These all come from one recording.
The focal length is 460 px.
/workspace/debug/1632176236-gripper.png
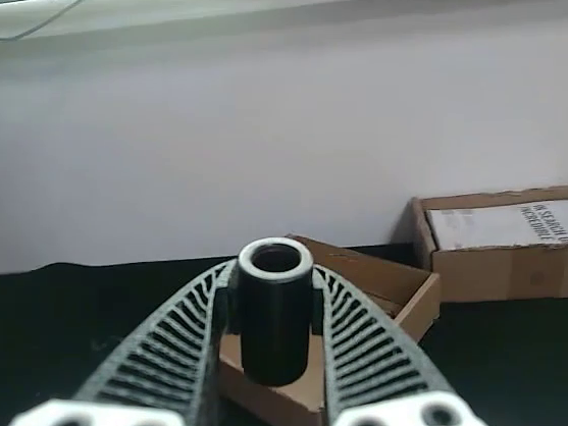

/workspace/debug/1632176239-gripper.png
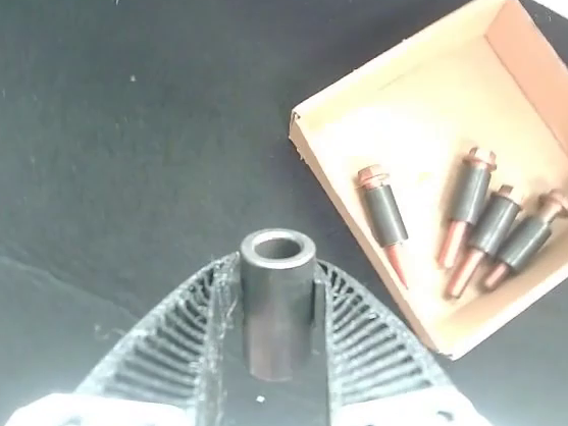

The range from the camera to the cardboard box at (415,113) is 30 cm.
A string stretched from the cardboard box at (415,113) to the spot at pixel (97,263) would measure 22 cm.
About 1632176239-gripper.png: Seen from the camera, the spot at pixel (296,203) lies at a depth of 29 cm.
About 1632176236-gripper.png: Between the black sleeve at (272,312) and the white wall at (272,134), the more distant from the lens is the white wall.
